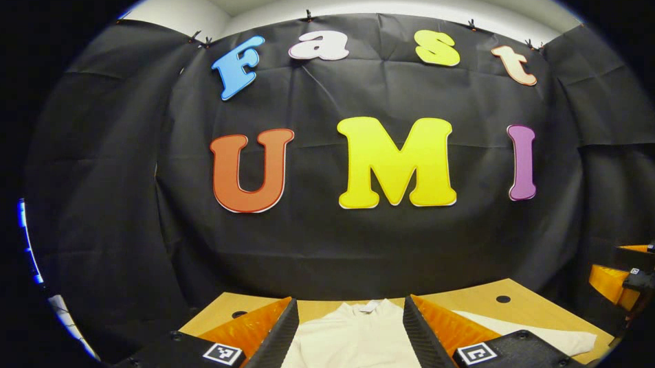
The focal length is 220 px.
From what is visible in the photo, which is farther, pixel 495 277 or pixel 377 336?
pixel 495 277

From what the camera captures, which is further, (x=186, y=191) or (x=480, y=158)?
(x=186, y=191)

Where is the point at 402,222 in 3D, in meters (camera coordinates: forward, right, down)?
(0.567, 0.204, 0.119)

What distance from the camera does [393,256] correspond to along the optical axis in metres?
0.57

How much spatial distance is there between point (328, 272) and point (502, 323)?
20.70 inches

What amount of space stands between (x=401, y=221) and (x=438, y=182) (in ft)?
0.54

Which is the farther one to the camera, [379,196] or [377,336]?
[379,196]

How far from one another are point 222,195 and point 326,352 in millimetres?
604

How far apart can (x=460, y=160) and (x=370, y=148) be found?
10.58 inches

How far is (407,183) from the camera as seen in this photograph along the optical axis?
0.57 metres

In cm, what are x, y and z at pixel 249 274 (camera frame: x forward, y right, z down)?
(64.7, -27.3, 33.4)

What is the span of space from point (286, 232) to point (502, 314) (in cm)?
69.3

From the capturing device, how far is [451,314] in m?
0.09

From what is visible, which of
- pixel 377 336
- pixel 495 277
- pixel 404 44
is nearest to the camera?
pixel 377 336

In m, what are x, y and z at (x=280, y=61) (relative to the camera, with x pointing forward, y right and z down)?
(0.693, -0.192, -0.524)

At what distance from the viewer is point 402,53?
0.63 meters

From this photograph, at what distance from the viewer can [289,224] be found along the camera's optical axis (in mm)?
639

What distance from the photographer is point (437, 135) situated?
563 mm

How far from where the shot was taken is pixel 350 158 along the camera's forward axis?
61.2 cm

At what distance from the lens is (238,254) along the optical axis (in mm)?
651

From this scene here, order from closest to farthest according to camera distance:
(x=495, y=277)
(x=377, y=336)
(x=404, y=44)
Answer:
(x=377, y=336)
(x=495, y=277)
(x=404, y=44)

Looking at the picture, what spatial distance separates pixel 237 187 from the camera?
67.8 cm

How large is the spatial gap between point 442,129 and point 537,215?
489 mm
